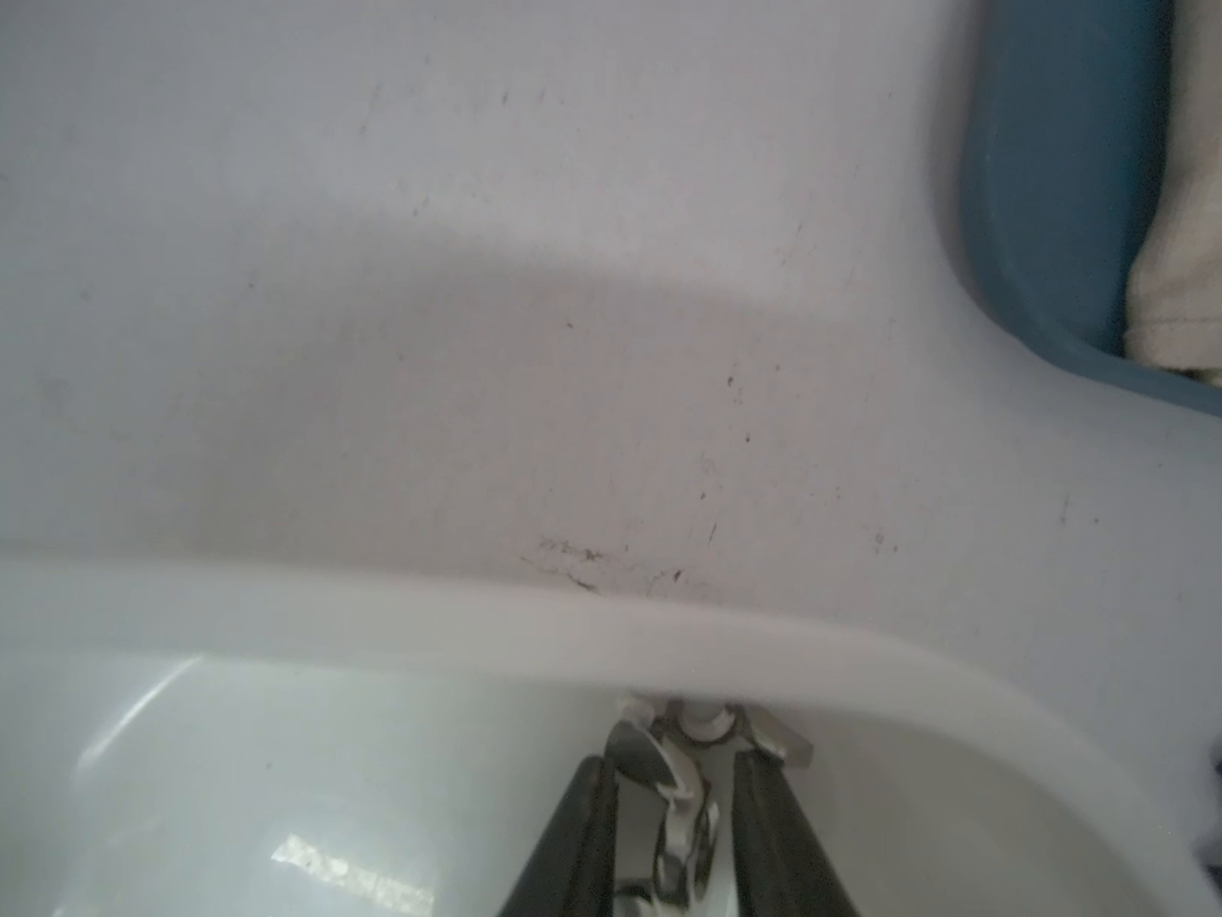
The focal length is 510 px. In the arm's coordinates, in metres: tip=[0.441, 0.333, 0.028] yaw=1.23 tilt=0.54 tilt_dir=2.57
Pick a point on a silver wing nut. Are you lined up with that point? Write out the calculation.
Silver wing nut: at (675, 786)
Going straight down, the gripper lands at: (645, 767)
Gap right in the picture ≈ 0.002 m
Gap up in the picture ≈ 0.004 m
Picture right, in the arm's axes = (cos(yaw), sin(yaw)) = (cos(1.23), sin(1.23)) = (0.334, 0.942)
Picture up, in the arm's axes = (-sin(yaw), cos(yaw)) = (-0.942, 0.334)
Move = gap right × picture right + gap up × picture up = 0.002 × (0.334, 0.942) + 0.004 × (-0.942, 0.334) = (-0.003, 0.003) m
Target = tip + move = (0.441, 0.333) + (-0.003, 0.003) = (0.438, 0.336) m
Length of the move = √((-0.003)² + 0.003²) = 0.004 m
Lined up (within 0.02 m)? 0.004 < 0.02, so yes
